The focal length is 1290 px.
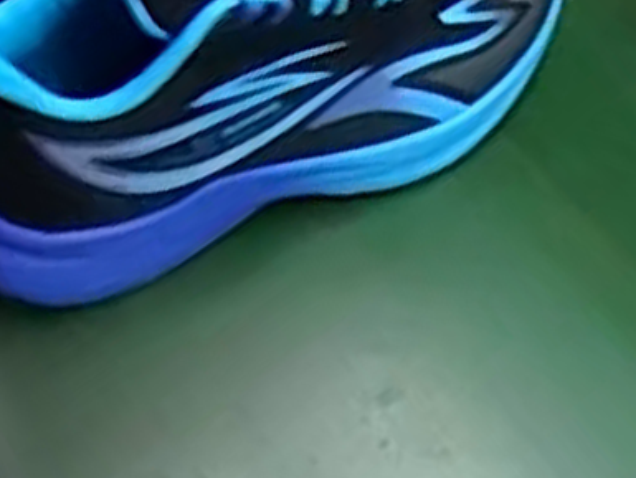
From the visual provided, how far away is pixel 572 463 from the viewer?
44.5cm

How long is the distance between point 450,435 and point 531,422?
0.028 metres

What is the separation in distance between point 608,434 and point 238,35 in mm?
183

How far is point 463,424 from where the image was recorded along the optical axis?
0.446m

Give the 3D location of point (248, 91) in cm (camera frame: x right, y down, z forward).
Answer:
(-2.3, -4.8, 42.5)

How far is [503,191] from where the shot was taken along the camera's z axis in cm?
49.2

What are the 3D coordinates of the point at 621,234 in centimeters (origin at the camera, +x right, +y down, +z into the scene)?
(11.0, -0.2, 48.8)

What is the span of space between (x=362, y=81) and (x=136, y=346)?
12.4 centimetres

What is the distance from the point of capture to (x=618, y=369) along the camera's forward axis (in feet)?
1.520

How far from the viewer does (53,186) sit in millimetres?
420

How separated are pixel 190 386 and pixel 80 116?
0.352 ft

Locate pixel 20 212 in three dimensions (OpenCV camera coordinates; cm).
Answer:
(-10.0, -0.9, 42.9)

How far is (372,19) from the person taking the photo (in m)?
0.457

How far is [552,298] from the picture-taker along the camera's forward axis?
1.548 feet

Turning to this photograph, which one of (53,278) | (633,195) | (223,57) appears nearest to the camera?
(223,57)

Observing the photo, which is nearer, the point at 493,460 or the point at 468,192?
the point at 493,460

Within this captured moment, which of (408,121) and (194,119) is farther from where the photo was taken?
(408,121)

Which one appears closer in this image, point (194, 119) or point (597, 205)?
point (194, 119)

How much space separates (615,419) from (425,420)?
65mm

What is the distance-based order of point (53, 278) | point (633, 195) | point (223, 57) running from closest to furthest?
1. point (223, 57)
2. point (53, 278)
3. point (633, 195)

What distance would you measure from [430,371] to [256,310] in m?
0.064

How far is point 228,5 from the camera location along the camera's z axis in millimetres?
400

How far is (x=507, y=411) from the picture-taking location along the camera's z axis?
0.449m
